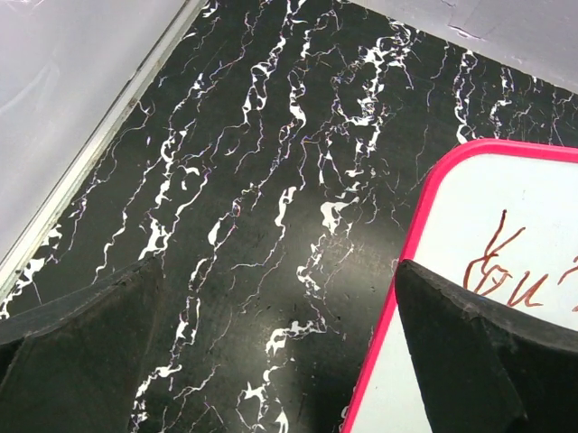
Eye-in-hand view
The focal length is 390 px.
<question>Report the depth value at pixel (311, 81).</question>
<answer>approximately 20.1in</answer>
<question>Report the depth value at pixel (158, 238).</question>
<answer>approximately 15.5in</answer>
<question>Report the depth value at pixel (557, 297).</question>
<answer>approximately 8.9in</answer>
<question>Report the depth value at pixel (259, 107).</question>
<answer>approximately 18.9in</answer>
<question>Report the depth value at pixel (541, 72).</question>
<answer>approximately 23.2in</answer>
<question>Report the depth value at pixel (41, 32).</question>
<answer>approximately 13.3in</answer>
